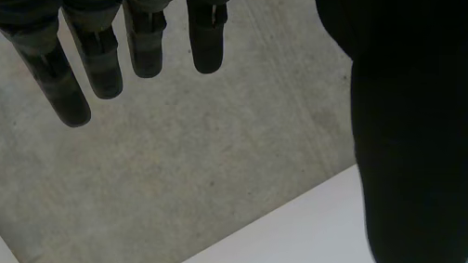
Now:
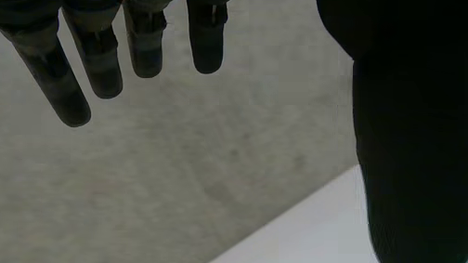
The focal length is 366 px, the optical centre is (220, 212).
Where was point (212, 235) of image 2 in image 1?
[315, 163]
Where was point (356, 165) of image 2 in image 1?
out of view
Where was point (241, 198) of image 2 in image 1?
[347, 126]
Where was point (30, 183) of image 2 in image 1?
[149, 103]
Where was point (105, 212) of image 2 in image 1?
[215, 134]
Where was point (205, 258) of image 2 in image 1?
[307, 185]
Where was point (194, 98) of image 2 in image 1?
[307, 19]
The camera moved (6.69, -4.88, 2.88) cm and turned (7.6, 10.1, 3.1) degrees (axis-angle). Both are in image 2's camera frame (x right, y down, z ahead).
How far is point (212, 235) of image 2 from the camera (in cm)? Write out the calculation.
Match in image 1: (315, 163)
Lens distortion: small
Without the rotation = (315, 163) rotated by (-7.6, -10.1, -3.1) degrees = (247, 209)
Parallax in x = 247 - 212 = 35 px
Pixels from centre = 247 - 220 = 27 px
Depth = (focal length * move right - pixels from centre * move ahead) / parallax = (366 * 6.69 - 27 * 2.88) / 35 = (2448.54 - 77.76) / 35 = 2370.78 / 35 = 67.7 cm
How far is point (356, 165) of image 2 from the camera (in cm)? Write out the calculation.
Match in image 1: out of view, so can't triangulate
Depth ≈ 77.9 cm
